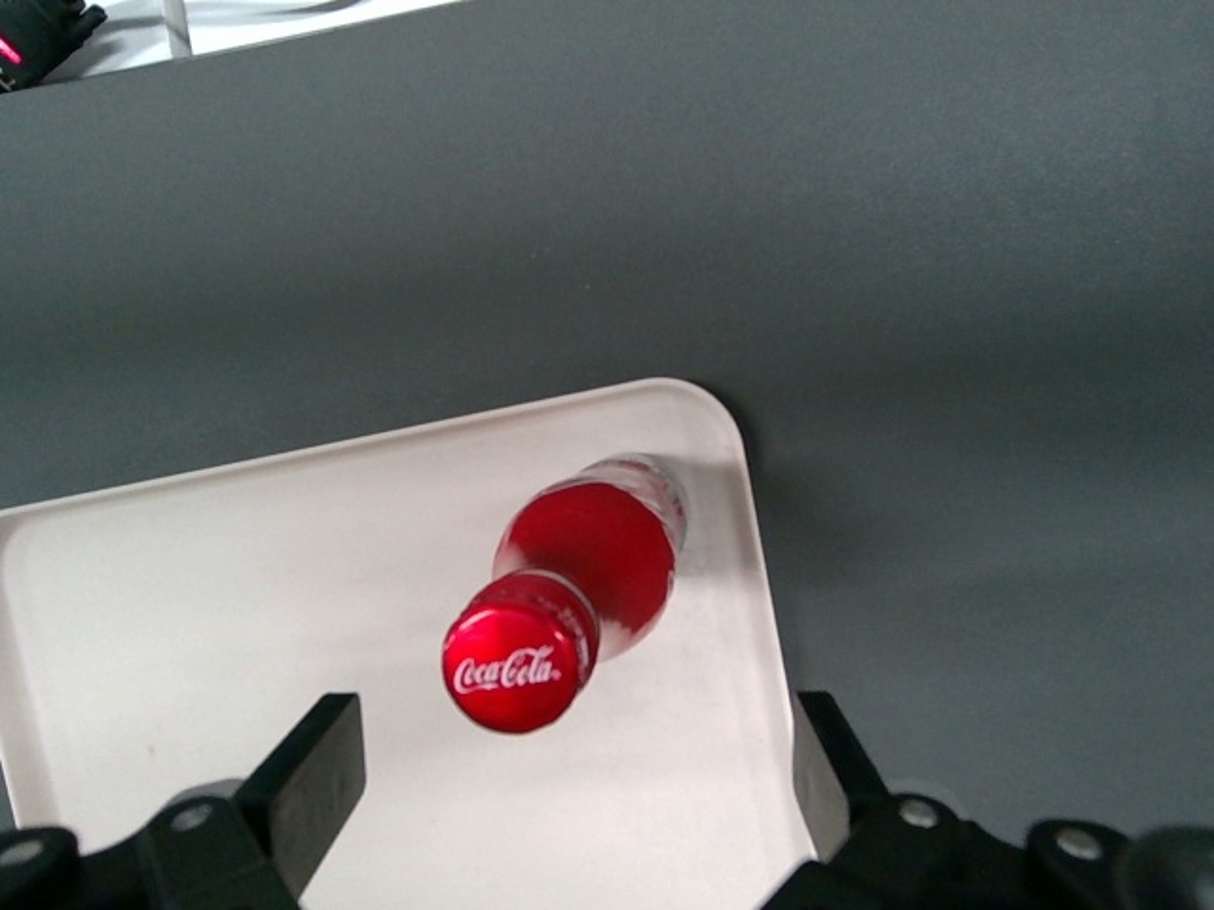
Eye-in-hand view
### Where would you grab the tray at (183, 611), its left or right side, to pull it in toward the middle of the image?
Right.

### If each half of the frame held a separate inventory, which half's inventory, left or right, would contain the tray at (183, 611)?
Left.

